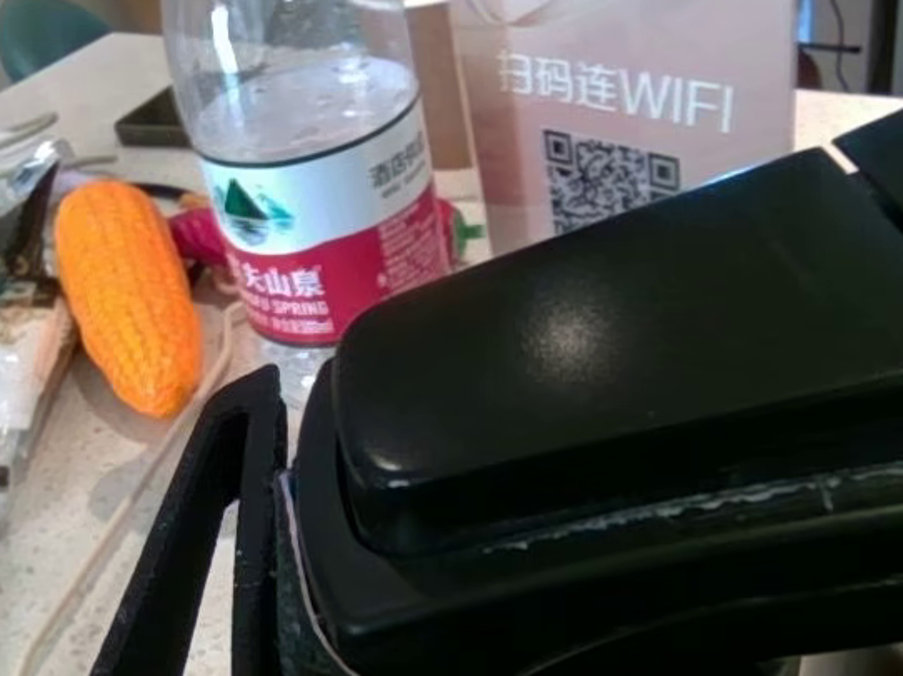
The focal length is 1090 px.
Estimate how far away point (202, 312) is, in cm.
46.0
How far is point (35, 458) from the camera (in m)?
0.407
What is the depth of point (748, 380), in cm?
7.5
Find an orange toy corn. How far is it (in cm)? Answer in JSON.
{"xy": [119, 262], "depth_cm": 41.9}
